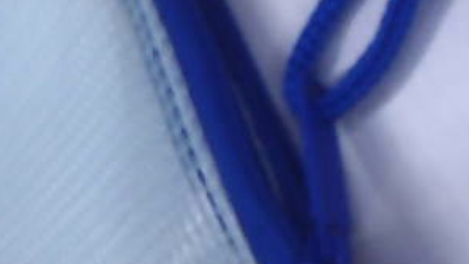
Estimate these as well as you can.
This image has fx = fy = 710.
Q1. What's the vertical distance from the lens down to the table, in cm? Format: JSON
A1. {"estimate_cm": 7.8}

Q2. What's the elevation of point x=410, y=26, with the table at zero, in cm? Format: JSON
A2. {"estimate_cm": 0.0}

